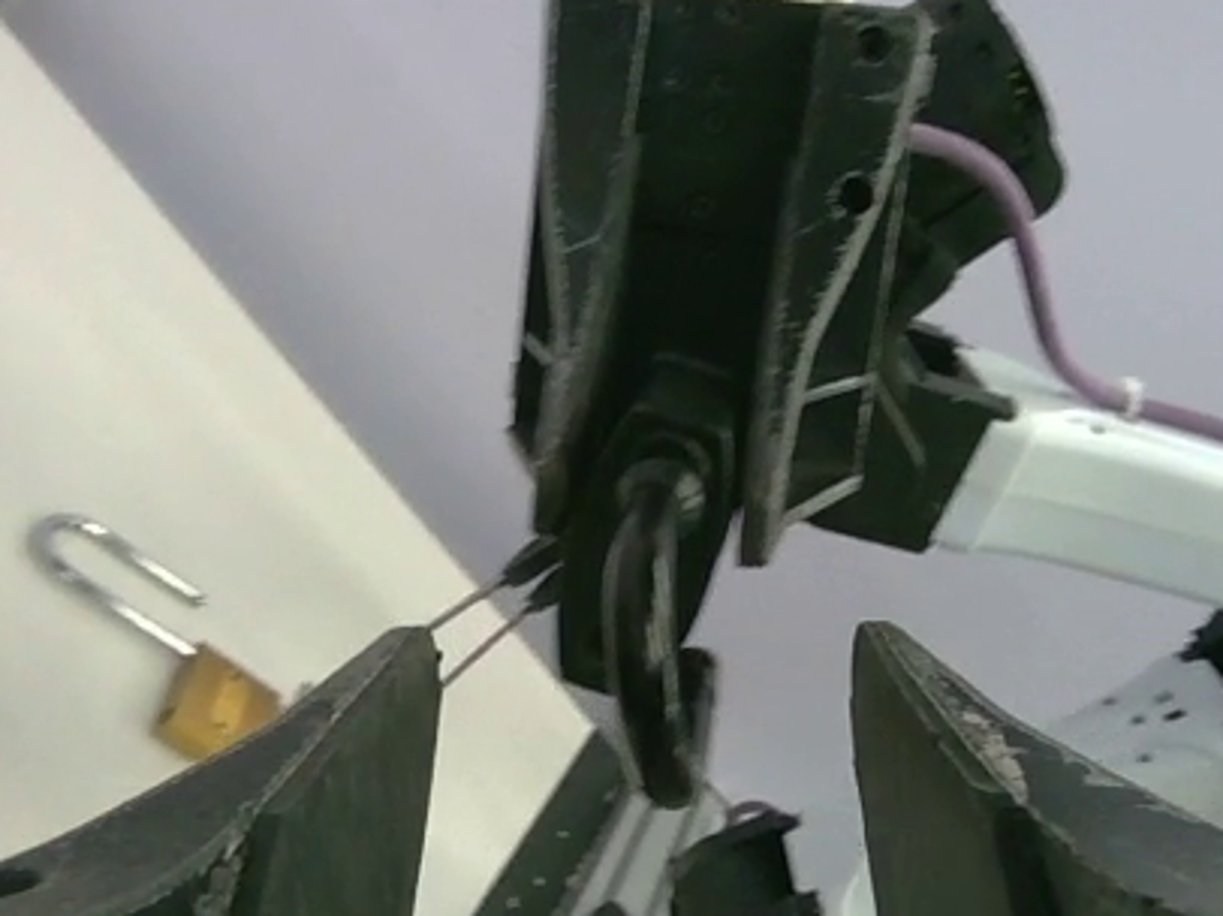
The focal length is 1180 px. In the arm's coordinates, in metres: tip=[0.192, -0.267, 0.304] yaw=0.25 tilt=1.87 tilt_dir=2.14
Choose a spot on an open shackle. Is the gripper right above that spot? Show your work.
Open shackle: pixel (131, 613)
Going straight down, the gripper lands: below the picture
Error right in the picture ≈ -0.023 m
Error up in the picture ≈ 0.313 m
Picture right, in the arm's axes = (cos(yaw), sin(yaw)) = (cos(0.25), sin(0.25)) = (0.969, 0.247)
Picture up, in the arm's axes = (-sin(yaw), cos(yaw)) = (-0.247, 0.969)
Move = error right × picture right + error up × picture up = -0.023 × (0.969, 0.247) + 0.313 × (-0.247, 0.969) = (-0.100, 0.298) m
Target = tip + move = (0.192, -0.267) + (-0.100, 0.298) = (0.092, 0.031) m
Length of the move = √((-0.100)² + 0.298²) = 0.314 m
Lined up (within 0.02 m)? 0.314 ≥ 0.02, so no
